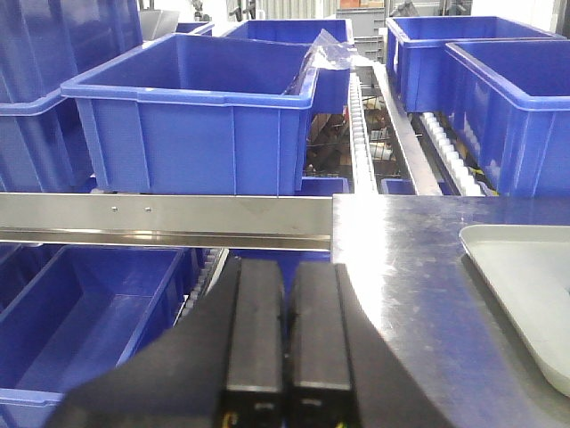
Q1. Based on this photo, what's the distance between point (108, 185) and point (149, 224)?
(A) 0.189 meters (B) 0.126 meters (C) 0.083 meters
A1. C

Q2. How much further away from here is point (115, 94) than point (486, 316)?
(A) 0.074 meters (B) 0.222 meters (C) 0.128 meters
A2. B

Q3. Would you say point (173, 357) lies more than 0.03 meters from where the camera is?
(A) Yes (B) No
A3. A

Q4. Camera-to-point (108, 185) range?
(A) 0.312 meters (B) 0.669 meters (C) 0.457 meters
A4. B

